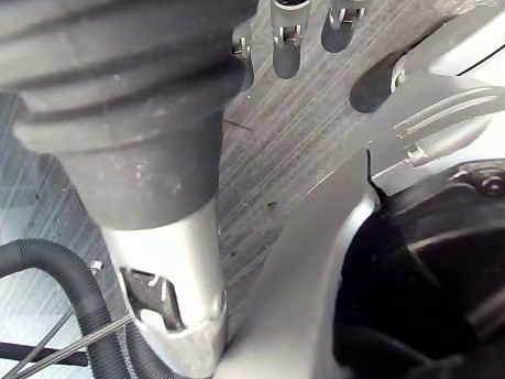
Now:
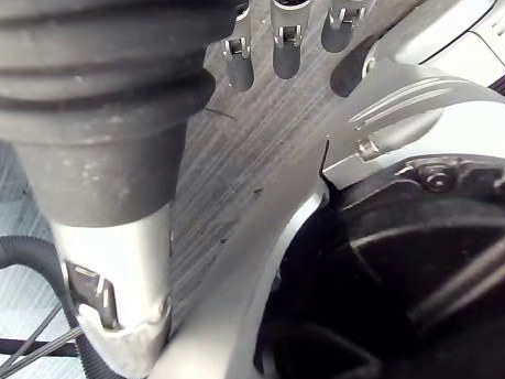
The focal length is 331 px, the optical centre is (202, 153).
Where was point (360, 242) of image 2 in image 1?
[418, 245]
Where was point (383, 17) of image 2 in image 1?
[406, 34]
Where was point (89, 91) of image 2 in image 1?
moved
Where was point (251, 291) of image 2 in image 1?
[323, 291]
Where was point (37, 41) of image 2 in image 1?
moved
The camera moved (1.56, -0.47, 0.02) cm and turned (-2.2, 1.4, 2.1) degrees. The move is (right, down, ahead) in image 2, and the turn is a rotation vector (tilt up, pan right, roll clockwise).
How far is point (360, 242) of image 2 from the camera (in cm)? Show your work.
In image 1: (418, 245)
Lens distortion: small
Without the rotation = (418, 245) rotated by (2.2, -1.4, -2.1) degrees = (408, 223)
Shift in x = 408 - 360 = 48 px
Pixels from centre = 408 - 202 = 206 px
Depth = (focal length * move right - pixels from centre * move ahead) / shift = (331 * 1.56 - 206 * 0.02) / 48 = (516.36 - 4.12) / 48 = 512.24 / 48 = 10.7 cm
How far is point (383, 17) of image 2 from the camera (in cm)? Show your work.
In image 1: (406, 34)
Lens distortion: small
Without the rotation = (406, 34) rotated by (2.2, -1.4, -2.1) degrees = (393, 14)
Shift in x = 393 - 383 = 10 px
Pixels from centre = 393 - 202 = 191 px
Depth = (focal length * move right - pixels from centre * move ahead) / shift = (331 * 1.56 - 191 * 0.02) / 10 = (516.36 - 3.82) / 10 = 512.54 / 10 = 51.3 cm
